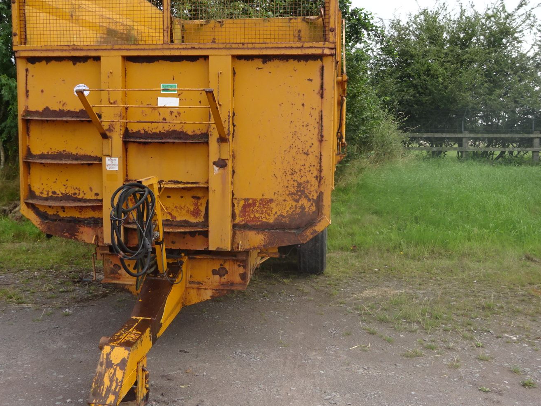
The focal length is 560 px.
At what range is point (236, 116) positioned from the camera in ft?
12.2

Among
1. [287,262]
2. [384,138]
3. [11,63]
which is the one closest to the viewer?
[287,262]

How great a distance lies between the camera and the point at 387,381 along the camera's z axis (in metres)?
3.65

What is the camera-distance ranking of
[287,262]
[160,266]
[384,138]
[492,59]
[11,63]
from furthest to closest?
[492,59] > [384,138] > [11,63] > [287,262] > [160,266]

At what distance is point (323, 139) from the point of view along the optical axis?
368cm

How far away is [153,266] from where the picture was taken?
3654 millimetres

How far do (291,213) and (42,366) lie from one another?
1956 millimetres

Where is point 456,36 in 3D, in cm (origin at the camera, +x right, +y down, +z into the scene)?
(548, -493, 1665)

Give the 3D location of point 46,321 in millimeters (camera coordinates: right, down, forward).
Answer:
(-1866, 983, 4613)

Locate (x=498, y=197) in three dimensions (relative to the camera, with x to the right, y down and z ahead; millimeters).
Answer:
(3380, -96, 8570)

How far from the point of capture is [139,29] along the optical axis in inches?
182

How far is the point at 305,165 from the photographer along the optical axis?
372cm

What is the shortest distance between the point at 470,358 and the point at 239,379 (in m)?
1.65

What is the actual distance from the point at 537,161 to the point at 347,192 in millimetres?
7588

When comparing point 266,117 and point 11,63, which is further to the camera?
point 11,63

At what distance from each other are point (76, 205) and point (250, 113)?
1.40 meters

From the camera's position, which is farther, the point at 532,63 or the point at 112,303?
the point at 532,63

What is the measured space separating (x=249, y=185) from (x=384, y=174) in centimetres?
805

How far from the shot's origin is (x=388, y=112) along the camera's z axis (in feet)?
52.7

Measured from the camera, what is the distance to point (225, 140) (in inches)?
144

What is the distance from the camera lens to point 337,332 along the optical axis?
453cm

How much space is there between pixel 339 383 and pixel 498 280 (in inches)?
117

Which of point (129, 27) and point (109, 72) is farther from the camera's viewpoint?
point (129, 27)
